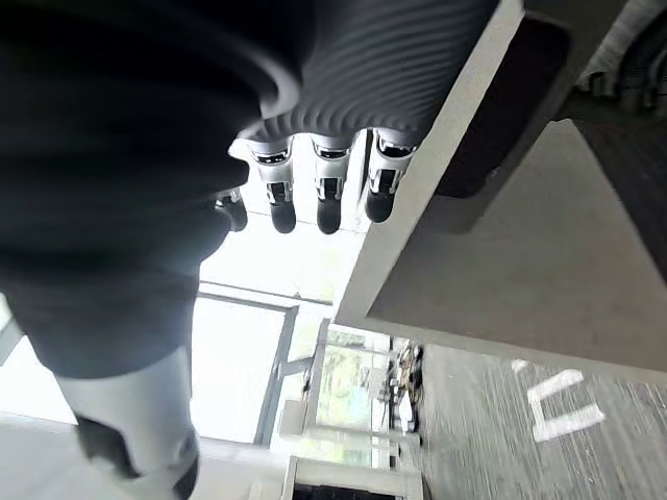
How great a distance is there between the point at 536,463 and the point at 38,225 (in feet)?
4.094

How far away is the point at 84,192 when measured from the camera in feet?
0.354

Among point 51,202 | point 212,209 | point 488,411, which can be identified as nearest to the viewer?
point 51,202

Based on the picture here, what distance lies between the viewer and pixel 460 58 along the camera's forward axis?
6.47 inches

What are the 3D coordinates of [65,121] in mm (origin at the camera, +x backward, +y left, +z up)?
(-100, 77, 44)

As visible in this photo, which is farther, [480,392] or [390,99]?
[480,392]

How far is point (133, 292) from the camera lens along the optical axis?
143 millimetres

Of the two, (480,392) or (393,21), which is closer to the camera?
(393,21)

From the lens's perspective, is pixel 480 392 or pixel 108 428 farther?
pixel 480 392

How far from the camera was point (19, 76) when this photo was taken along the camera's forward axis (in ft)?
0.302

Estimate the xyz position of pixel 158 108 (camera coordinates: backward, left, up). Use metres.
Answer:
(-0.112, 0.054, 0.053)

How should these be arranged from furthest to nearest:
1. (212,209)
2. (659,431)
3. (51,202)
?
1. (659,431)
2. (212,209)
3. (51,202)

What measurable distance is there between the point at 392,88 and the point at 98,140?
14.0cm

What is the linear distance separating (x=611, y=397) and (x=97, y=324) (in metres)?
1.066

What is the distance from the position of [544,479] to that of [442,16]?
1181mm

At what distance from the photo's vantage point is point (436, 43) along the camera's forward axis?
15.4 cm

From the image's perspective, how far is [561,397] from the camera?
918mm

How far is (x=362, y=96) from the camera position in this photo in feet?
0.582

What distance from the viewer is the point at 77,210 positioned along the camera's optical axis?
0.362 feet

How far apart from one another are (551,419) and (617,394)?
0.211 metres

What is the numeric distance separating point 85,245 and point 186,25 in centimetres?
8.2

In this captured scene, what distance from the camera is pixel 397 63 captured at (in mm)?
161

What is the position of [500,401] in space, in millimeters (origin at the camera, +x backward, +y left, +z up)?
(-1145, -635, -471)
